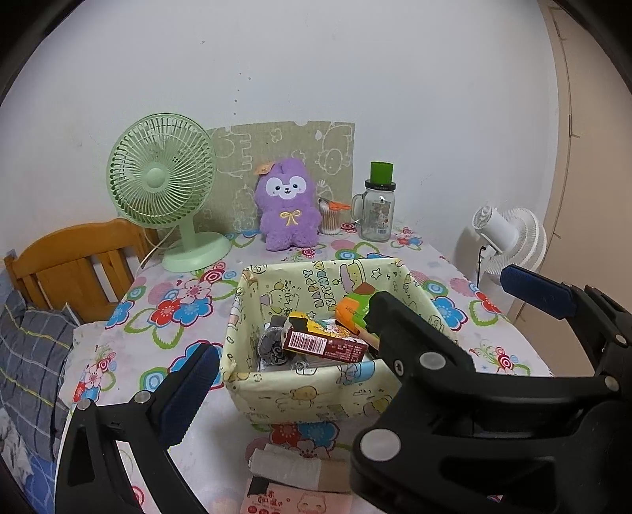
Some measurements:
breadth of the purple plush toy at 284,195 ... 12.2 cm
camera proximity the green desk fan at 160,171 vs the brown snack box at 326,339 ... The brown snack box
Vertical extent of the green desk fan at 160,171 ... 30.2 cm
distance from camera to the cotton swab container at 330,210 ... 56.6 cm
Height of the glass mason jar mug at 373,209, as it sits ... 13.0 cm
